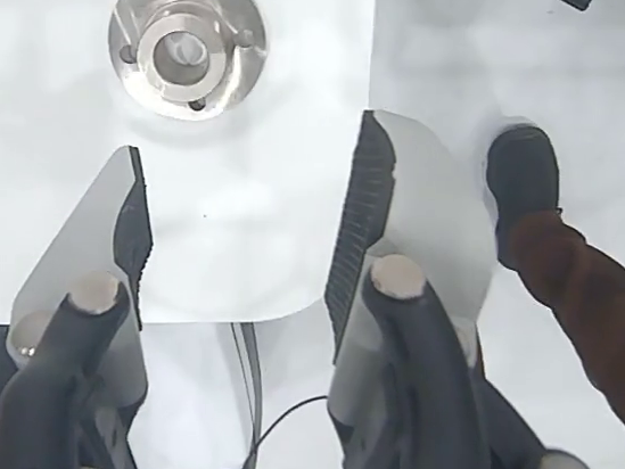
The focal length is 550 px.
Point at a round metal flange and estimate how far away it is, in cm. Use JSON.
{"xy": [187, 32], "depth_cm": 17.6}
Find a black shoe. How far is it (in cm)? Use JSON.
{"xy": [521, 170], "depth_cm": 84.0}
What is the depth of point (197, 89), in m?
0.18
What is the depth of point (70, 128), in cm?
21.7
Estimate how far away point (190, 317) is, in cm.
25.7
